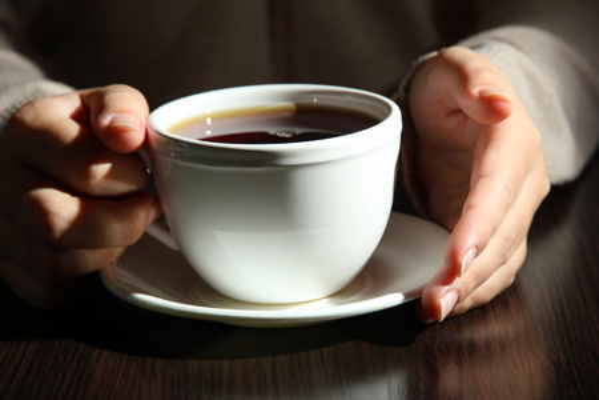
In reality, the white ceramic cup at 276,194 is 8.9 cm wide.
Comparing how far the cup rim at 270,151 and the hot drink at 276,123 are from the camera, the nearer is the cup rim.
Based on the photo, the length of the cup rim at 270,151 is estimated at 9.5 cm.
Physically, out of the hot drink at 276,123 and the white saucer at 360,298, the larger is the white saucer.
The camera sees the white saucer at 360,298 at a depth of 40.5 cm.
The distance between the camera and the white ceramic cup at 276,194 comes out to 36.4 cm.
